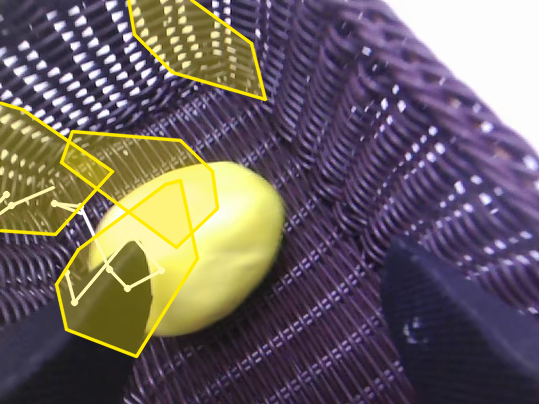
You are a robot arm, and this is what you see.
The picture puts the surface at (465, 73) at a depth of 0.24 m.
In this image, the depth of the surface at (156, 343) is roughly 0.21 m.
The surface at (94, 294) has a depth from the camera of 0.09 m.
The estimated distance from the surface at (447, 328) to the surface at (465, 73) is 0.20 m.
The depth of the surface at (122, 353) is 0.10 m.
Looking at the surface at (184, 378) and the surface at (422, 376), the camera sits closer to the surface at (422, 376).
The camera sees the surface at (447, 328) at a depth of 0.09 m.
